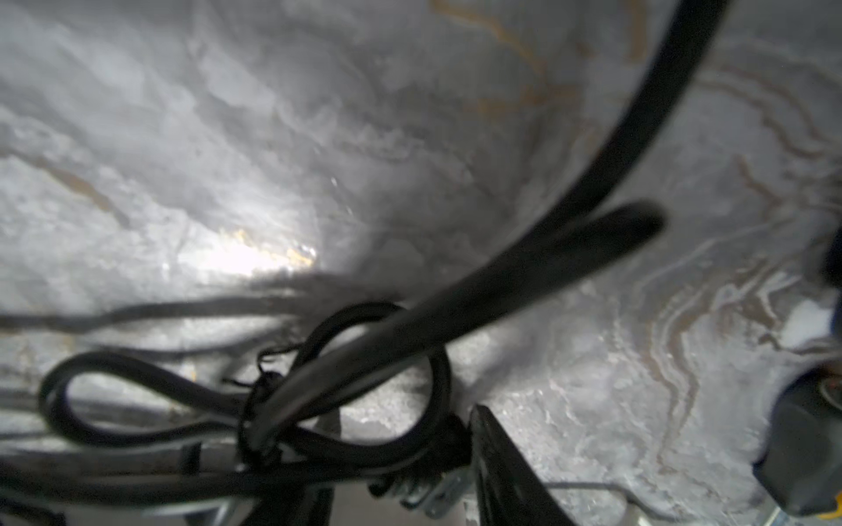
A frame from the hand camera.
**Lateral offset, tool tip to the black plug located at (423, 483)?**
Right 0.4 centimeters.

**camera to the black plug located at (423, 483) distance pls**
~9.1 centimeters.

